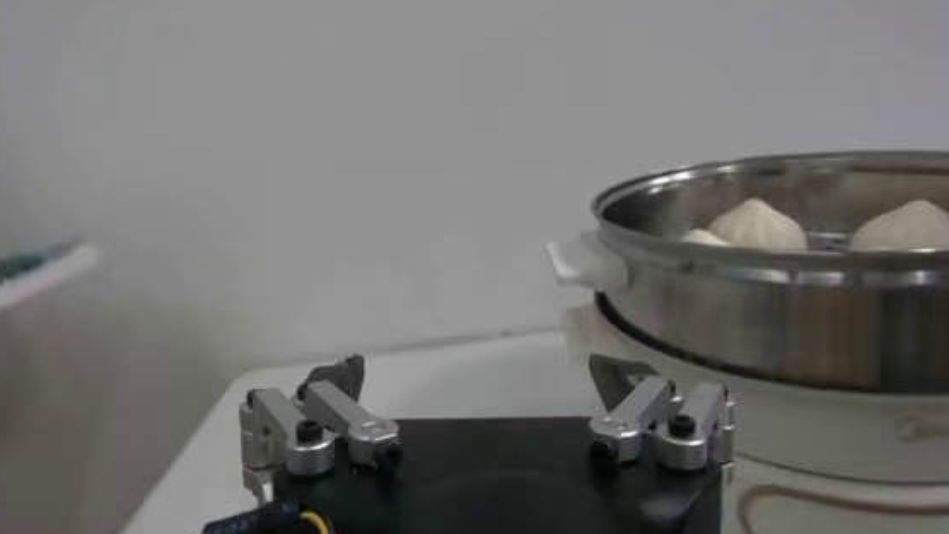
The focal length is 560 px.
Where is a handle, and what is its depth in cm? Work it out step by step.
Location: (589, 267)
Edge pixels: (555, 273), (617, 254)
Size in pixels = √((617 − 555)² + (273 − 254)²) = 65 px
Physical size ≈ 4.2 cm
Distance = focal length × physical size / size in pixels = 560 × 4.2 / 65 = 36.2 cm
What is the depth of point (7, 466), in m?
0.787
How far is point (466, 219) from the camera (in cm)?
70.5
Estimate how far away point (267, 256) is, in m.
0.718
